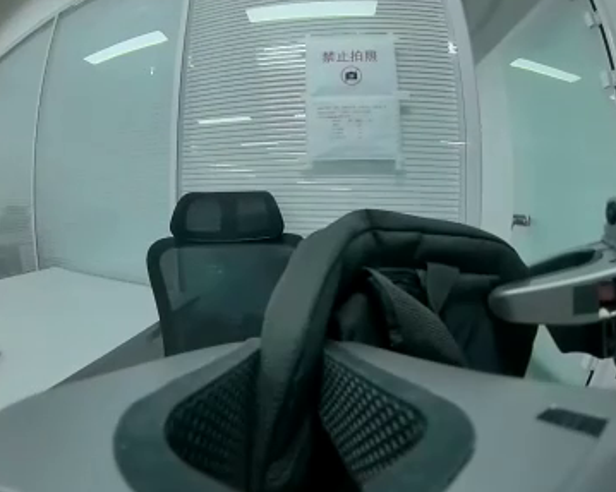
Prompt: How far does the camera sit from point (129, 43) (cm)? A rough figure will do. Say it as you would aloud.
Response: eighty-one centimetres

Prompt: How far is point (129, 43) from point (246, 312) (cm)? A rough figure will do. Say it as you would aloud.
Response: one hundred twenty-nine centimetres

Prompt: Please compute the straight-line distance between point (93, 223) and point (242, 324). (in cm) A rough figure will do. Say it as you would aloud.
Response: eighty-nine centimetres

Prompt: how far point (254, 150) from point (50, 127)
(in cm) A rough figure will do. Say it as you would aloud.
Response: one hundred twenty-six centimetres

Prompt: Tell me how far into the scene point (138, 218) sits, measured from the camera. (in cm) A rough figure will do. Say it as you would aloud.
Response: ninety-five centimetres

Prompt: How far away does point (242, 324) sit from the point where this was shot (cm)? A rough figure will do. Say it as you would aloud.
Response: seventy-nine centimetres

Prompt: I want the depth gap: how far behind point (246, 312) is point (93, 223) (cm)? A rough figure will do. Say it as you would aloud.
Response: nineteen centimetres

